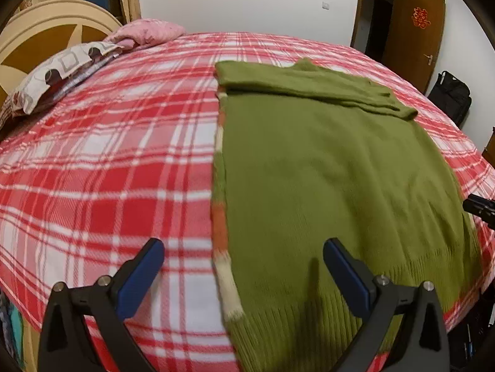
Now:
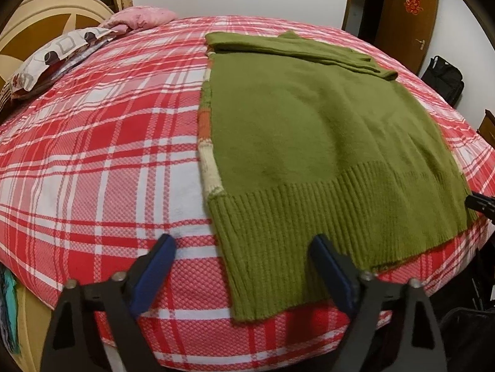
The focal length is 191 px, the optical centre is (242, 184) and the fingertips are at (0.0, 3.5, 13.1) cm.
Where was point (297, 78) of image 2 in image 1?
[317, 136]
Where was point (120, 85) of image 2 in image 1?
[120, 134]
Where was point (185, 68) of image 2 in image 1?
[193, 117]
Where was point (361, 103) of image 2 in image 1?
[385, 170]
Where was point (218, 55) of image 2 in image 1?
[230, 100]
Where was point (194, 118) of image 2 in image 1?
[206, 213]
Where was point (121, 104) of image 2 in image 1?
[121, 170]
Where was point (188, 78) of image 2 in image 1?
[196, 138]
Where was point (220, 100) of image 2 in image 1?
[235, 183]
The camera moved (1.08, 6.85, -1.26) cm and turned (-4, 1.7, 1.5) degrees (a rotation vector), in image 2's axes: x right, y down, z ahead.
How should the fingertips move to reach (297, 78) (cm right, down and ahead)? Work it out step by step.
In image 1: (317, 136)
Lens distortion: too large to triangulate
Depth: about 19.8 cm
Right of the camera: about 6.6 cm
Down from the camera: about -12.8 cm
Offset = (right, down, depth) - fingertips = (6.6, -12.8, 19.8) - (0.0, 3.5, 13.1) = (6.6, -16.3, 6.7) cm
Would closing now pinch that exact spot? no
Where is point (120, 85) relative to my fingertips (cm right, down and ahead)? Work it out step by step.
In image 1: (120, 134)
Lens distortion: too large to triangulate
Depth: about 20.6 cm
Right of the camera: about -17.4 cm
Down from the camera: about -14.1 cm
Offset = (right, down, depth) - fingertips = (-17.4, -14.1, 20.6) - (0.0, 3.5, 13.1) = (-17.4, -17.6, 7.5) cm
Would closing now pinch that exact spot? no
